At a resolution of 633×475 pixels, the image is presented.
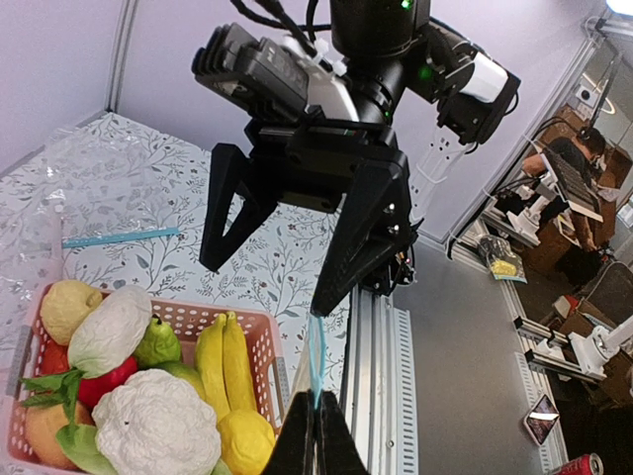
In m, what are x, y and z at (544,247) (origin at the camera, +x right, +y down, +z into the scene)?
(2.508, 0.161, 3.073)

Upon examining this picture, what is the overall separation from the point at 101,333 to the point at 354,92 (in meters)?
0.277

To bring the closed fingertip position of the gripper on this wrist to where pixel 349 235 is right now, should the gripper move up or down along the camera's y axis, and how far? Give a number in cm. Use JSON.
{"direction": "up", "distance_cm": 5.1}

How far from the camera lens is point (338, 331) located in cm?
54.5

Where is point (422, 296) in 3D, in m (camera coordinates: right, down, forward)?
(0.241, 0.139, 0.706)

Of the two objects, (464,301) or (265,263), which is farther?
(464,301)

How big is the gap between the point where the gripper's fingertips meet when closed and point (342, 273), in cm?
8.1

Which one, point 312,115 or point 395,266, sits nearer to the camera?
point 312,115

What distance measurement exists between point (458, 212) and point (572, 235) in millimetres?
3364

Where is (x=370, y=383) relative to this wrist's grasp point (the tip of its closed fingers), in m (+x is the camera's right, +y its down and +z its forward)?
(0.089, 0.183, 0.393)

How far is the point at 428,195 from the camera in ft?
1.816

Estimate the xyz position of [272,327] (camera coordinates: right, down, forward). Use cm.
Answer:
(-5.0, 11.5, 40.0)

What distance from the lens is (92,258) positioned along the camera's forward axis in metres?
0.439

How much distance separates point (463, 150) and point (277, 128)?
1.234ft

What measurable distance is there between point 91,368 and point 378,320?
483 mm

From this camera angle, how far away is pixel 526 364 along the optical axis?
2.217ft

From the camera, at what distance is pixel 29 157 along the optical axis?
51.0cm

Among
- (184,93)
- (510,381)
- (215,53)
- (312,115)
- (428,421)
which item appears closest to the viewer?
(215,53)

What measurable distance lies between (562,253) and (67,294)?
412.5cm

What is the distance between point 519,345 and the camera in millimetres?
717

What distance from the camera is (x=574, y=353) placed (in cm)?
76.5

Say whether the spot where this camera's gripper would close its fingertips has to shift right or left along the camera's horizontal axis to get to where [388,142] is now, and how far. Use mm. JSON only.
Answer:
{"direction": "right", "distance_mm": 39}

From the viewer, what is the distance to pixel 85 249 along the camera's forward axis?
0.444 metres

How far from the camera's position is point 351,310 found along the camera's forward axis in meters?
0.593

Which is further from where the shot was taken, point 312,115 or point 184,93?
point 184,93

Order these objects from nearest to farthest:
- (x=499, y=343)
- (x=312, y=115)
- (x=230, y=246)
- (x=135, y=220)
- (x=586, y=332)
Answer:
(x=312, y=115), (x=230, y=246), (x=135, y=220), (x=499, y=343), (x=586, y=332)

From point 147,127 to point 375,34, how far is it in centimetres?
82.4
